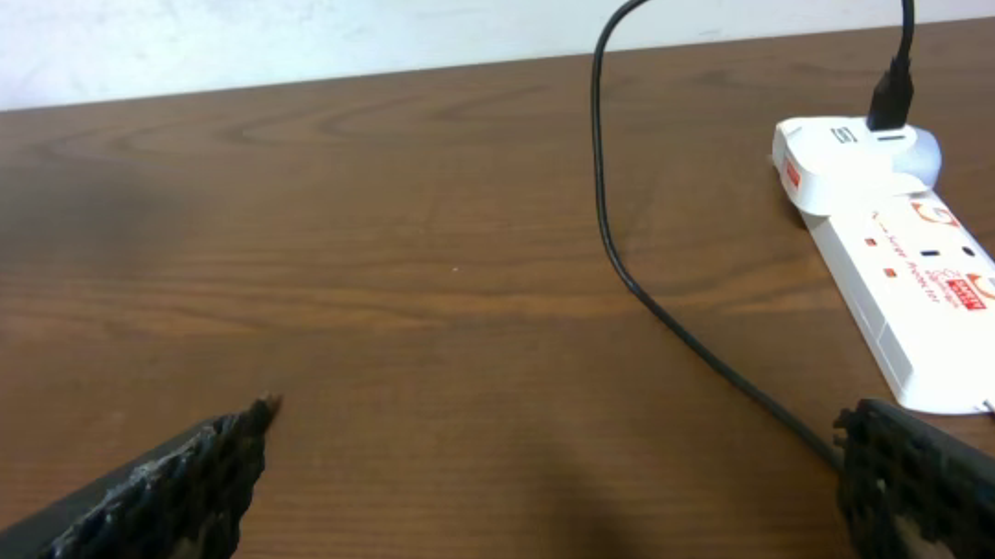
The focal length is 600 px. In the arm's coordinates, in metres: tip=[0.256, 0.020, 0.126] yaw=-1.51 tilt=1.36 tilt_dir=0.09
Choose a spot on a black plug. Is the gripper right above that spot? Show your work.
Black plug: pixel (891, 105)
Spot straight below the gripper: below the image
Error right in the image ≈ 0.169 m
Error up in the image ≈ 0.218 m
Image right, in the arm's axes = (cos(yaw), sin(yaw)) = (cos(-1.51), sin(-1.51)) = (0.061, -0.998)
Image up, in the arm's axes = (-sin(yaw), cos(yaw)) = (0.998, 0.061)
Move = error right * image right + error up * image up = 0.169 * (0.061, -0.998) + 0.218 * (0.998, 0.061) = (0.228, -0.155) m
Target = tip + move = (0.256, 0.020) + (0.228, -0.155) = (0.484, -0.135) m
Distance to move = sqrt(0.228^2 + (-0.155)^2) = 0.276 m
Lined up (within 0.02 m)? 0.276 >= 0.02, so no
